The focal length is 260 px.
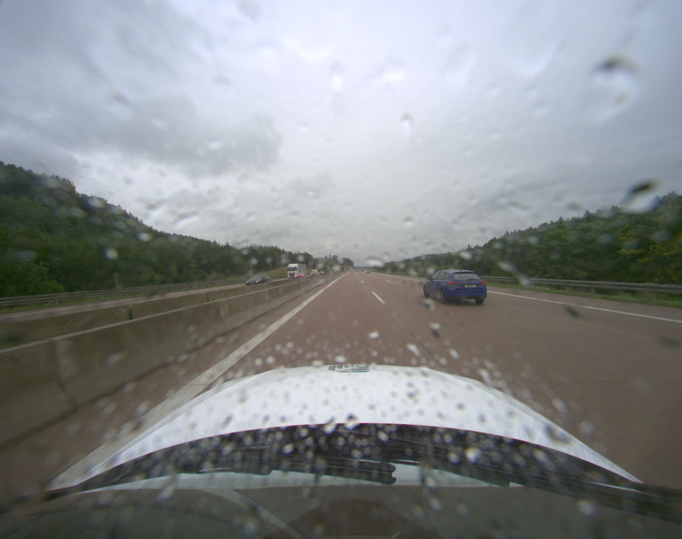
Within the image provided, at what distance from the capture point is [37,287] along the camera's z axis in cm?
3017

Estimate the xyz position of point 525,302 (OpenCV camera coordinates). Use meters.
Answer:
(7.61, 1.46, 10.82)

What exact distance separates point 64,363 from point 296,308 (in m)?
7.44

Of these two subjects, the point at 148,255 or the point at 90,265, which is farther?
the point at 148,255

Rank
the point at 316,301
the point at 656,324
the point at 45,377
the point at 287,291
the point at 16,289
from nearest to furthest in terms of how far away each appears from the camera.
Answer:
the point at 45,377
the point at 656,324
the point at 316,301
the point at 287,291
the point at 16,289

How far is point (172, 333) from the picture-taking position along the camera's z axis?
15.2 feet

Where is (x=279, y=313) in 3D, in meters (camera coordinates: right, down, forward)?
(-2.31, 1.58, 8.91)

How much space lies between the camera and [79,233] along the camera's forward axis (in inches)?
2031

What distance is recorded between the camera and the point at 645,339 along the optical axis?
5227mm

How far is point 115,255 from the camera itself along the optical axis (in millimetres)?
43234

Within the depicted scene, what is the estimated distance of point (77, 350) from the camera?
3028mm

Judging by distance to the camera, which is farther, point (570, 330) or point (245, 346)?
point (570, 330)

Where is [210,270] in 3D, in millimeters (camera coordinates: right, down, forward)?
(-36020, 637, 67717)

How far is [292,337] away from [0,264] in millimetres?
44147

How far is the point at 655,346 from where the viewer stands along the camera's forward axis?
4.76 m

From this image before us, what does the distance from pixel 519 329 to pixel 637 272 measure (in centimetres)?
4566

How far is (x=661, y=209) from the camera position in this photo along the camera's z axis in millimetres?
36208

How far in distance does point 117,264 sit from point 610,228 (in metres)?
78.1

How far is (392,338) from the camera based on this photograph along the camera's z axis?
5640 millimetres

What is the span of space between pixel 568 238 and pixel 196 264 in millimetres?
75510

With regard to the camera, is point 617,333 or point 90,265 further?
point 90,265

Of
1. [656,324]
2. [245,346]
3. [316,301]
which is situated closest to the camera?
[245,346]

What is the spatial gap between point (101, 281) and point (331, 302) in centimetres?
4463
